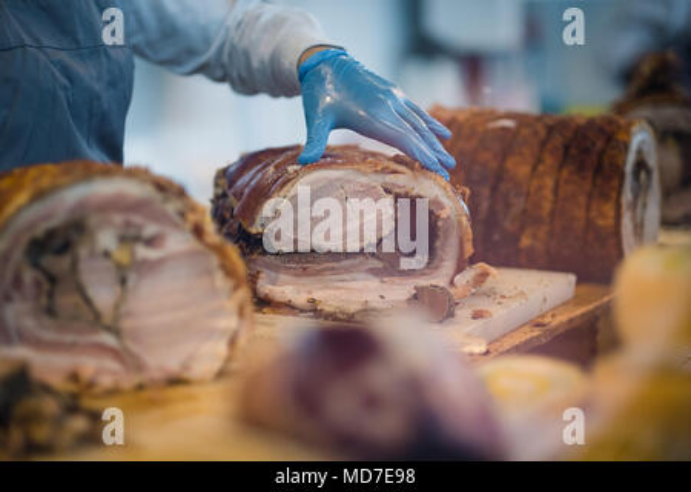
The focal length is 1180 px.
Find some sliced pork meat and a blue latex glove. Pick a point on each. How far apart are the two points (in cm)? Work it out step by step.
Sliced pork meat: at (350, 248), depth ≈ 126.7 cm
Blue latex glove: at (366, 111), depth ≈ 119.2 cm
Offset in the image plane ≈ 13.9 cm
Depth offset = 126.7 − 119.2 = 7.5 cm
Distance = √(offset in the image plane² + depth offset²) = √(13.9² + 7.5²) = 15.8 cm
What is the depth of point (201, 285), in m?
1.009
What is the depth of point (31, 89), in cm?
137.5
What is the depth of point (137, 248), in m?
0.980
